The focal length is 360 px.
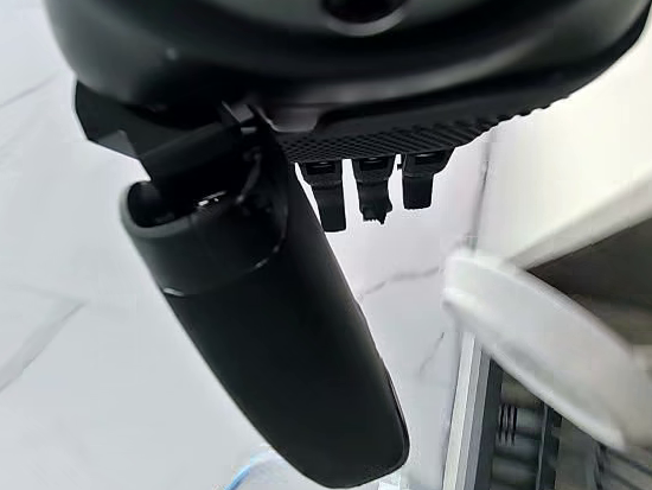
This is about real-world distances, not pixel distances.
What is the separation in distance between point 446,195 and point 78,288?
0.622 metres

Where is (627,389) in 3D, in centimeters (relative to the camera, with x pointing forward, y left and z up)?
(20.2, -17.2, -8.3)

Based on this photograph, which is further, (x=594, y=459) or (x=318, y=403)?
(x=594, y=459)

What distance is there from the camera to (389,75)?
0.172 ft

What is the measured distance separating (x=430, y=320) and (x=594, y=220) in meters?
0.332

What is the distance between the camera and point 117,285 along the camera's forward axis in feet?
1.895

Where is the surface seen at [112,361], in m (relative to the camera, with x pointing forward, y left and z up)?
(0.554, 0.333, -0.181)

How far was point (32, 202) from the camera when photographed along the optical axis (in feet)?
2.042

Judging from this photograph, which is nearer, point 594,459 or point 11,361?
point 594,459

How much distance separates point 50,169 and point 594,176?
31.01 inches

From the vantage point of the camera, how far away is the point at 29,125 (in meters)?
0.662

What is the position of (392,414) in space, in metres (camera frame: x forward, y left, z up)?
(0.080, -0.015, -0.038)

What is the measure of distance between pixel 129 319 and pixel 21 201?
0.301m

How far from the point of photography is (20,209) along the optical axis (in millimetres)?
621

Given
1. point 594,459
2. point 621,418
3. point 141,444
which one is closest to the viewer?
point 621,418

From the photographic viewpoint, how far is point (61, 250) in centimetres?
59.7

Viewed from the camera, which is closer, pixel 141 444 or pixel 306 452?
pixel 306 452

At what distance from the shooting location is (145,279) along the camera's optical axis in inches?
22.76

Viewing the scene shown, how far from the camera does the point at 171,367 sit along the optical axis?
0.552 meters

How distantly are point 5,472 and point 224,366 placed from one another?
72.5 cm

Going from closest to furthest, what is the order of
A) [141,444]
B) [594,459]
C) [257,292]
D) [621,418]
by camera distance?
[257,292], [621,418], [594,459], [141,444]

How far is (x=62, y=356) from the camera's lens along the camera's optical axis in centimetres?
55.7

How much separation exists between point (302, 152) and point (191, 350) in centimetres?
54.6
